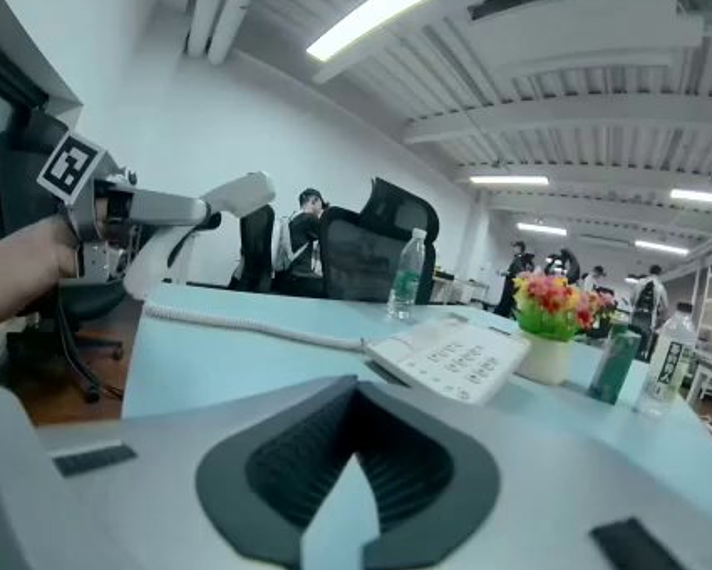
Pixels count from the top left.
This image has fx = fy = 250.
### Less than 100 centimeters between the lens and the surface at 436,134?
Nope

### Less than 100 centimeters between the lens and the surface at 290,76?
Nope

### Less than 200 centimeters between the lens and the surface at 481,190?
Nope

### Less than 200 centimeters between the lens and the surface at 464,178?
Nope

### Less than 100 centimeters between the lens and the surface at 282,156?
Nope

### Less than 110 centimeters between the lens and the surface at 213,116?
Nope

